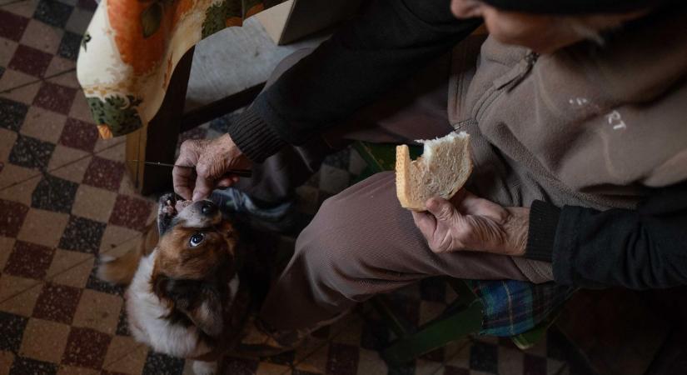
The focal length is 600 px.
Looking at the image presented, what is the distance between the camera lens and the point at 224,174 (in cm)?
127

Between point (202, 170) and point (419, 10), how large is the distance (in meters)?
0.53

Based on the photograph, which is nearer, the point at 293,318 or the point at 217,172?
the point at 217,172

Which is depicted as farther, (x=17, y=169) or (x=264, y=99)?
(x=17, y=169)

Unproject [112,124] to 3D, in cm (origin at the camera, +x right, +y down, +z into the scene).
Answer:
(-32, -9, 83)

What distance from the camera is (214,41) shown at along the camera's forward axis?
1.72m

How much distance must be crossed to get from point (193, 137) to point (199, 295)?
67cm

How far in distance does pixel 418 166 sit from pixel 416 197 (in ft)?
0.18

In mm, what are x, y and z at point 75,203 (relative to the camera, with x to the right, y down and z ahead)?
(-754, 46, 1700)

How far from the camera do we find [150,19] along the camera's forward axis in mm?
760

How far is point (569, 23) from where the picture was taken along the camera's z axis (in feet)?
2.42

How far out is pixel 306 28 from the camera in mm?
1680

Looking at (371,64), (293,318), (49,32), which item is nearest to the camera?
(371,64)

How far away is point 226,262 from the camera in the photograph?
1333 millimetres

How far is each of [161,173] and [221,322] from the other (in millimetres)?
490

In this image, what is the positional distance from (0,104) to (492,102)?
1.40 metres

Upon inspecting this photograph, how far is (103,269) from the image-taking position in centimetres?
155

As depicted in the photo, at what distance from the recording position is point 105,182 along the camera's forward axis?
1738 millimetres

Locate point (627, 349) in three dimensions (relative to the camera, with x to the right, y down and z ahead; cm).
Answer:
(86, 49, 183)

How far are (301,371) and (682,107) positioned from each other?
1.22 meters

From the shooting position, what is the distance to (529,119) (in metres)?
1.01

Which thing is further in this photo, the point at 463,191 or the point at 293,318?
the point at 293,318

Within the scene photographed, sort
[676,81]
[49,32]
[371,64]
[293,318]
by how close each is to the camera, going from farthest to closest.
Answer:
[49,32] → [293,318] → [371,64] → [676,81]
